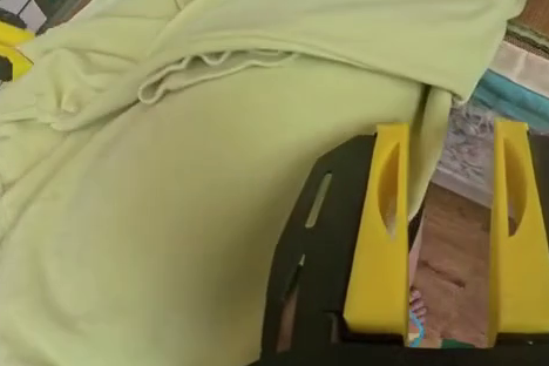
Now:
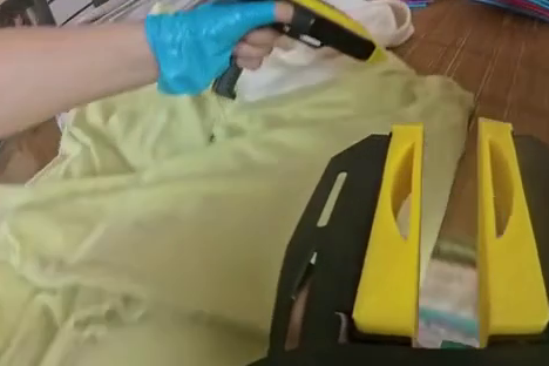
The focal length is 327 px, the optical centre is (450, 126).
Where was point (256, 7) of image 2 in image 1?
moved
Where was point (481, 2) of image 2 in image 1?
out of view
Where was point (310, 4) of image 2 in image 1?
moved
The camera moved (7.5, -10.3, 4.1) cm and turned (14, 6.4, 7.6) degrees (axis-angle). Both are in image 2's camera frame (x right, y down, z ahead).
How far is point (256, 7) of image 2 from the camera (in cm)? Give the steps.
In image 1: it moved, so can't triangulate
Depth ≈ 23.3 cm
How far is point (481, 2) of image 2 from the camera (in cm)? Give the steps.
In image 1: out of view, so can't triangulate
Depth ≈ 60.5 cm
